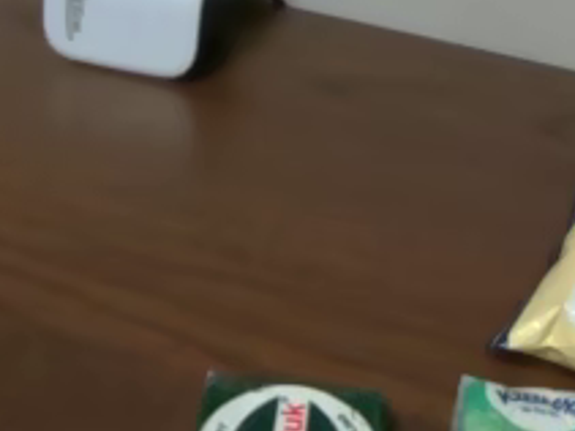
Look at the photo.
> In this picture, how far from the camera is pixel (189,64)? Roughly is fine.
20 inches
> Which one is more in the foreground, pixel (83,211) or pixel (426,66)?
pixel (83,211)
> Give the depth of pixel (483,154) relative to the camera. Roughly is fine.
19 inches
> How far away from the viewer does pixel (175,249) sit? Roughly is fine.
15 inches
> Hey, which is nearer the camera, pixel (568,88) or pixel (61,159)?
pixel (61,159)
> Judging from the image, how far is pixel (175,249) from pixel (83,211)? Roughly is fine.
2 inches
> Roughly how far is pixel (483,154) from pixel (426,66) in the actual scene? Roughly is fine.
4 inches
